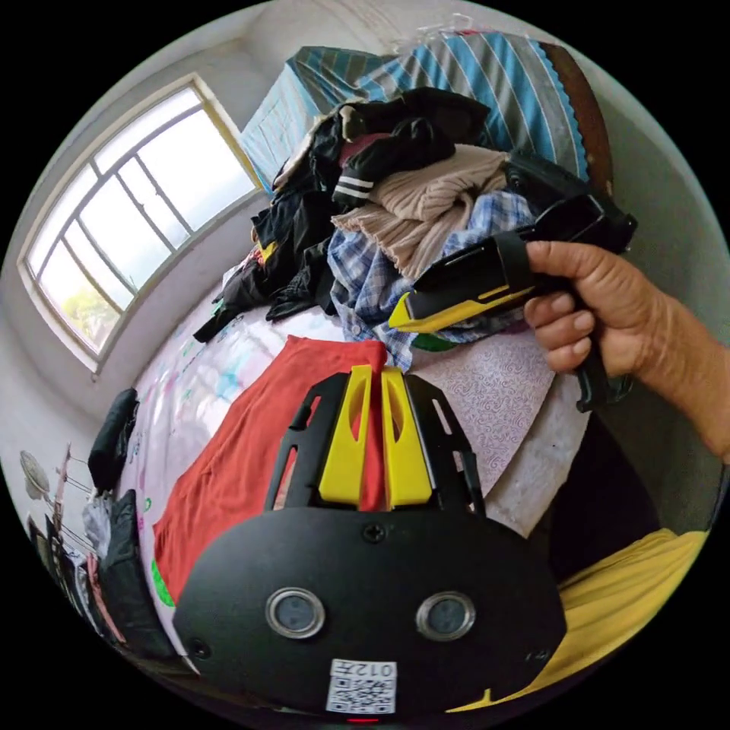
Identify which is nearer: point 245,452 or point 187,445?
point 245,452

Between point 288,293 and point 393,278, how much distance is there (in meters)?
0.389

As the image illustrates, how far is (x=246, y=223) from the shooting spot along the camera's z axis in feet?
5.834

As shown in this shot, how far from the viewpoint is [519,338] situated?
0.886 ft

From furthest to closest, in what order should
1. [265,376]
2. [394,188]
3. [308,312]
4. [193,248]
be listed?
[193,248], [308,312], [265,376], [394,188]

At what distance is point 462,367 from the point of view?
11.28 inches

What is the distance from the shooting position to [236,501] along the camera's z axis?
0.275 m

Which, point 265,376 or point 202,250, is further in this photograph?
point 202,250

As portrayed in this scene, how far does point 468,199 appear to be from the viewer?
10.84 inches

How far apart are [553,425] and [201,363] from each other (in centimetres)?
106.1

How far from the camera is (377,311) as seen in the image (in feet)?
1.270

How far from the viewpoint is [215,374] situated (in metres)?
0.608

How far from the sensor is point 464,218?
27.9cm

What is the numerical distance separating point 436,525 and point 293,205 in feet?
3.125

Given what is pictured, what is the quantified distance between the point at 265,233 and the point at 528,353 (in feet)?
3.305

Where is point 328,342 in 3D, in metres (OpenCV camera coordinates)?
(-0.076, -0.058, 0.418)

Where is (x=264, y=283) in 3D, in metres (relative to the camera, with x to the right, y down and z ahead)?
(-0.379, -0.329, 0.705)

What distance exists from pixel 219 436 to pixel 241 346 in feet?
1.110

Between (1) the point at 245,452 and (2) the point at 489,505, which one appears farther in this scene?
(1) the point at 245,452

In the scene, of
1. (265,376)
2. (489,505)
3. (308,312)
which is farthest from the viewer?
(308,312)

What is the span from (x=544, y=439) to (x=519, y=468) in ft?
0.156

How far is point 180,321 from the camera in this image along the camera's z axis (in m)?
1.821

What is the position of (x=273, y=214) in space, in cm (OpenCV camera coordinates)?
(-38.5, -65.4, 69.7)
